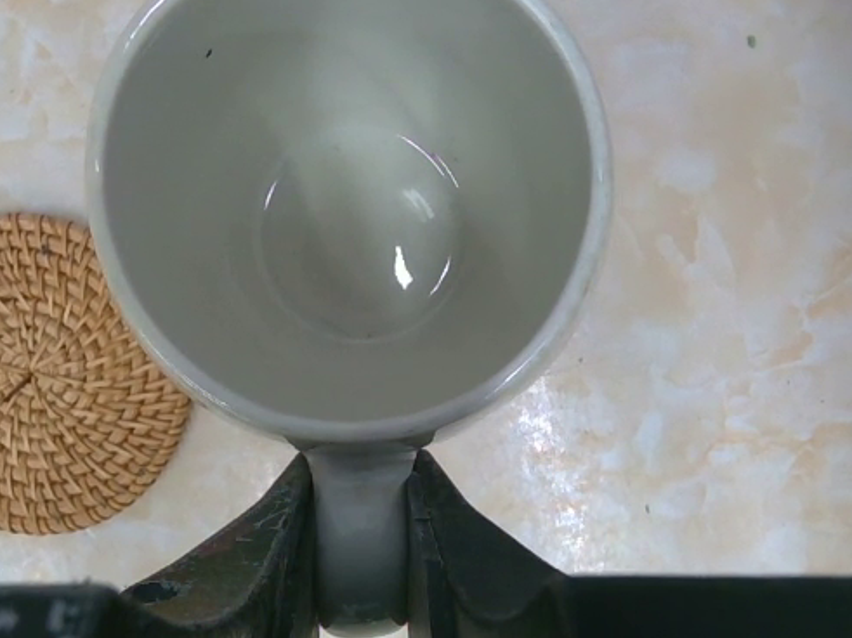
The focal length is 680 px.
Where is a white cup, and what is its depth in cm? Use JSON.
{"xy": [353, 193], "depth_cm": 15.2}
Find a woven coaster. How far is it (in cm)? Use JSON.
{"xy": [21, 401], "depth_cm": 20.7}
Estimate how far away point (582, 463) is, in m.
0.207
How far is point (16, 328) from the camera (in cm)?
20.6
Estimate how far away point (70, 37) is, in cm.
20.6
